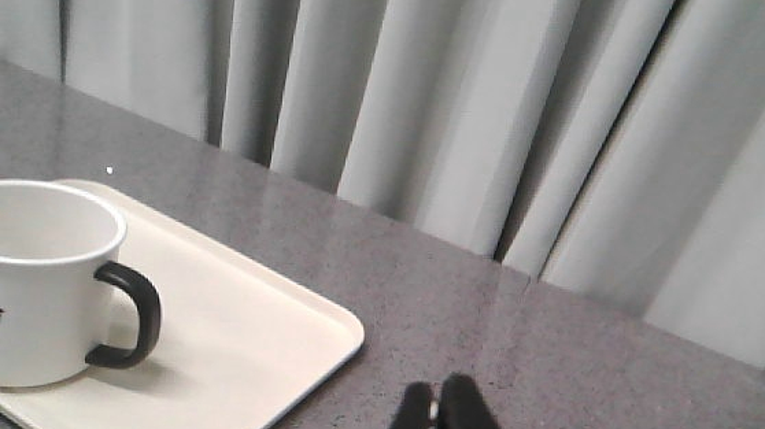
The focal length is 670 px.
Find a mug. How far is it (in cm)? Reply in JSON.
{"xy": [48, 284], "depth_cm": 34.7}
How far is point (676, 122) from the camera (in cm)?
61.5
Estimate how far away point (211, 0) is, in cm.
71.9
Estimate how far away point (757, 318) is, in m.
0.67
